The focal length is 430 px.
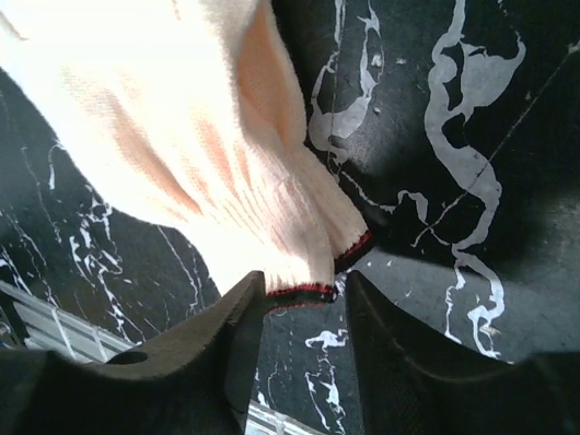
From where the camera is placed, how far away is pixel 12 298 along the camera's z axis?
385 mm

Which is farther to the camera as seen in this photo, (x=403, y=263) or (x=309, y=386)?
(x=309, y=386)

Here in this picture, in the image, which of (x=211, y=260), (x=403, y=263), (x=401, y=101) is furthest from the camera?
(x=211, y=260)

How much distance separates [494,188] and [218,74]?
88 mm

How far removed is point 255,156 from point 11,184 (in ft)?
0.721

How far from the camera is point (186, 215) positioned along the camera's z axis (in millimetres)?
163

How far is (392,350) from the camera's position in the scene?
78 mm

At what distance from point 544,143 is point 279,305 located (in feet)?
0.339

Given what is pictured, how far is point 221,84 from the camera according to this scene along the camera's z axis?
127 millimetres

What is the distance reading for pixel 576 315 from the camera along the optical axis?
13.0cm

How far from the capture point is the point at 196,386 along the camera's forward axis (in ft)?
0.216

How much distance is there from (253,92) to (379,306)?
0.074m

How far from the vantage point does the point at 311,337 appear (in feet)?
0.663

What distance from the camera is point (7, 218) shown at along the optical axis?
12.08 inches

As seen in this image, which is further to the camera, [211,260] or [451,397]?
[211,260]

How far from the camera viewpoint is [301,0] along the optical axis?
12.8 centimetres

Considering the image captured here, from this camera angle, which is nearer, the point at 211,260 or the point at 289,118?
the point at 289,118

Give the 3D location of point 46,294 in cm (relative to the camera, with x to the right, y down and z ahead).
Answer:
(-18.9, 6.0, 34.1)

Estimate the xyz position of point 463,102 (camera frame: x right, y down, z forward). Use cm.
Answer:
(4.9, -3.2, 11.8)

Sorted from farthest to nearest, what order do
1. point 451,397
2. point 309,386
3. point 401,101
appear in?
1. point 309,386
2. point 401,101
3. point 451,397

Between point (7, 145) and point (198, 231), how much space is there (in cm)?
16.7

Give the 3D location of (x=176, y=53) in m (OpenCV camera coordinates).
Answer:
(-0.036, -0.052, 0.138)

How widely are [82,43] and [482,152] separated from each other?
143 millimetres
